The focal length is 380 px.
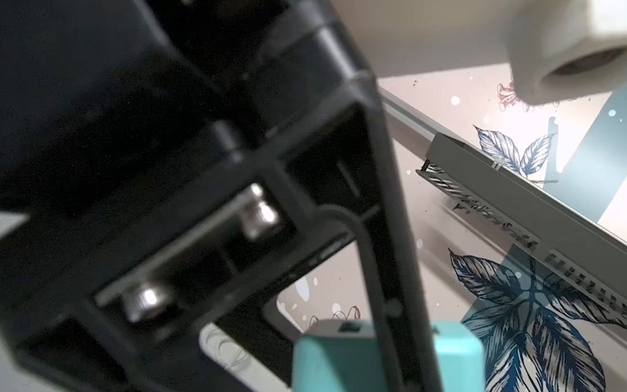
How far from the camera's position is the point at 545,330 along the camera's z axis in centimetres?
50.1

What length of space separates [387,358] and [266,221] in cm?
2.9

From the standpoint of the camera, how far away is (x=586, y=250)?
1.186 ft

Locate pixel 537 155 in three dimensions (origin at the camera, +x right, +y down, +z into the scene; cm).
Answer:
(37.2, -6.4, 57.4)

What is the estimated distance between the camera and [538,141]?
57.8cm

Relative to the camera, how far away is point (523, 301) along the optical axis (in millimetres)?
529

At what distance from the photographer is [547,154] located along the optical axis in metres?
0.566

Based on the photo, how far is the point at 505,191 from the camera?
0.428 m

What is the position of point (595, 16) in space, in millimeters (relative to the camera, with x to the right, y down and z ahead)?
(55, -33, 67)

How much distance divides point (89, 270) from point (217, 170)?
0.069 feet

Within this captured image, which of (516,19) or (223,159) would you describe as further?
(516,19)

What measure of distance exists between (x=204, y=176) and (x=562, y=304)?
608 mm

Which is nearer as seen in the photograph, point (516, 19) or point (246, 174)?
point (246, 174)

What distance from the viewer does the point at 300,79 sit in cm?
5.6

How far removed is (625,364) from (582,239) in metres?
0.230

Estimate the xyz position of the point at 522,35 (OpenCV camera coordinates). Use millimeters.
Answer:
(47, -34, 80)

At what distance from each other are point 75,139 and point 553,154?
66.1 cm

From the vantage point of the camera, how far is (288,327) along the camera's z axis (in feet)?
0.382

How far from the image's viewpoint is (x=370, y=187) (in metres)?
0.057

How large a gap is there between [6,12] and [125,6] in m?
0.013
